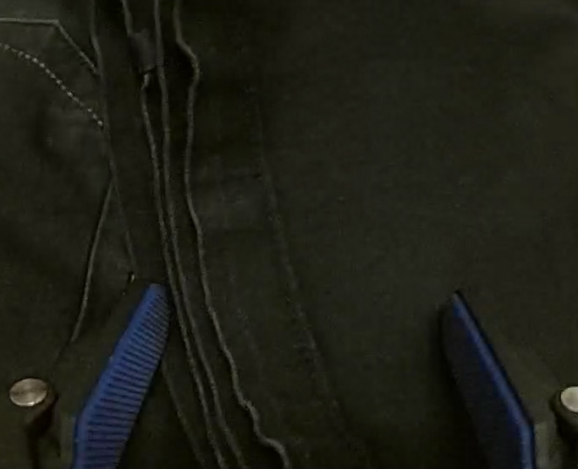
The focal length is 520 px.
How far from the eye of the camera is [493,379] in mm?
86

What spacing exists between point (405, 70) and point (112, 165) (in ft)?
0.277

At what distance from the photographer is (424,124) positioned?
0.138 meters

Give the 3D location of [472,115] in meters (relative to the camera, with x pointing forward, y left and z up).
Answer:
(0.141, -0.053, 0.033)

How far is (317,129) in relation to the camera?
133mm

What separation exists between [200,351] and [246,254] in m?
0.025

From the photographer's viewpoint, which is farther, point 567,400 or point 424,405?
point 424,405

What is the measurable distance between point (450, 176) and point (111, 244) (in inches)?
3.47

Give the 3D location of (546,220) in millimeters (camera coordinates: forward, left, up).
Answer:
(137, -73, 2)

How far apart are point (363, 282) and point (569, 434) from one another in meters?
0.063

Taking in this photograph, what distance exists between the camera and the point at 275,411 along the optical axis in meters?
0.110

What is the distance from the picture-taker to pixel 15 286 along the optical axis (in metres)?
0.111

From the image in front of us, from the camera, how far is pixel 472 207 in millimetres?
134

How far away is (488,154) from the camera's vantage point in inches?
5.46

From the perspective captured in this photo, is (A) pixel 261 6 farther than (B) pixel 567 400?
Yes

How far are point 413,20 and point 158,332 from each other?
0.113 m

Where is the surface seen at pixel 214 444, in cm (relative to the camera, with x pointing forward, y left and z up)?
(10.6, 1.6, -4.6)

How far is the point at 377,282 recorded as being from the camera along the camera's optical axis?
123 millimetres

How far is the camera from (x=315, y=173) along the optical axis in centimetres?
12.9

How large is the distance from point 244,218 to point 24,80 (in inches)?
2.84

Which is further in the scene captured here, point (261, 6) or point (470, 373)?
point (261, 6)
